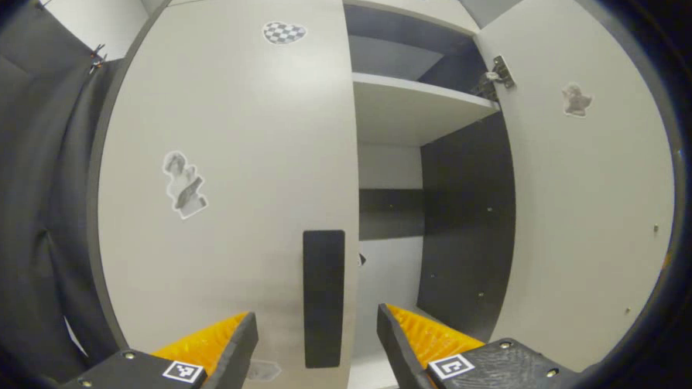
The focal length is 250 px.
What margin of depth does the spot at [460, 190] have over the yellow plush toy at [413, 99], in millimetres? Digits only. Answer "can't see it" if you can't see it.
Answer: can't see it
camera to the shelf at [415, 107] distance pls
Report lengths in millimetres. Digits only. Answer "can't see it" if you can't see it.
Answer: 345
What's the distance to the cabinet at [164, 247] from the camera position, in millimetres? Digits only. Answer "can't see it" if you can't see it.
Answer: 176
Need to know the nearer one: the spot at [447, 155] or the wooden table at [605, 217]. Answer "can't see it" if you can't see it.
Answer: can't see it
